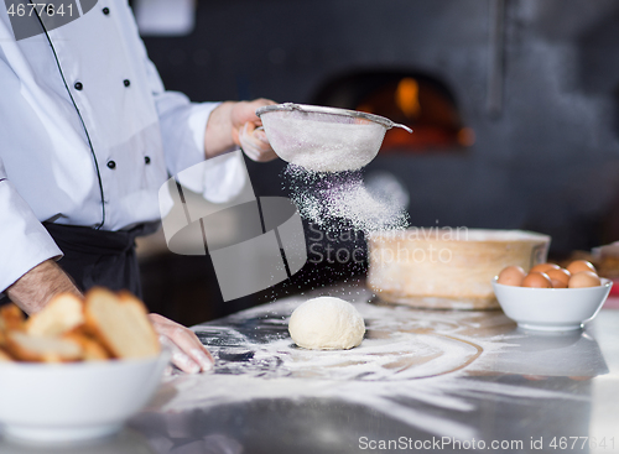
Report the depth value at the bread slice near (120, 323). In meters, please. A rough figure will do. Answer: 0.89 m
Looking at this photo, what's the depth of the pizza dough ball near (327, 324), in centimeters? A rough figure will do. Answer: 124 cm
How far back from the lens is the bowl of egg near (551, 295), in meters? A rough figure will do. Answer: 1.34 m
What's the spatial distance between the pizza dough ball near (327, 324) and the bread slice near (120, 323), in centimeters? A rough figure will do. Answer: 41 cm
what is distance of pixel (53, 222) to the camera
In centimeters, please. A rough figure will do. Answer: 140 cm
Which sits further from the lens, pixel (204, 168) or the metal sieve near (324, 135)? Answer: Pixel (204, 168)
